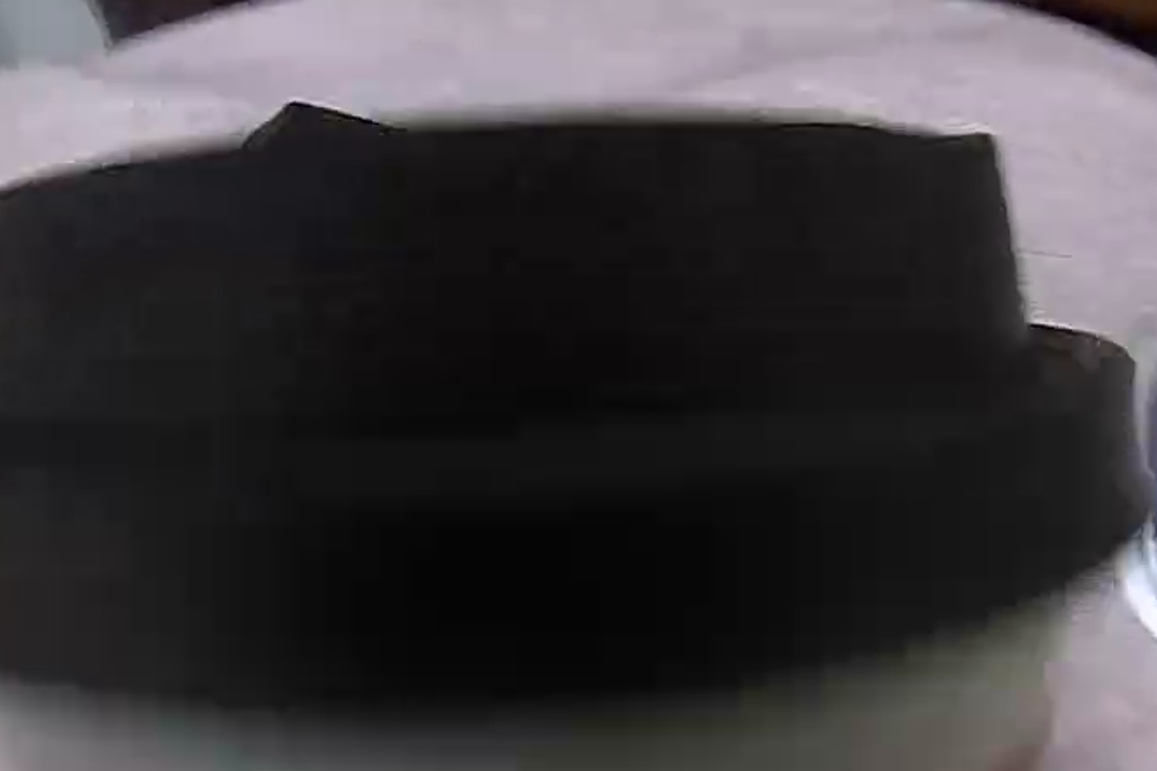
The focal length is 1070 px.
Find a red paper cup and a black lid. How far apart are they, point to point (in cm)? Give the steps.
Red paper cup: at (484, 589), depth ≈ 4.6 cm
Black lid: at (329, 409), depth ≈ 5.1 cm
Offset in the image plane ≈ 1.1 cm
Depth offset = 5.1 - 4.6 = 0.5 cm
Straight-line distance = sqrt(offset in the image plane^2 + depth offset^2) = sqrt(1.1^2 + 0.5^2) = 1.2 cm
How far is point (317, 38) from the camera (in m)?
0.30
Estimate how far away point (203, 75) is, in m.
0.29
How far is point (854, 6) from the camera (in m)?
0.29
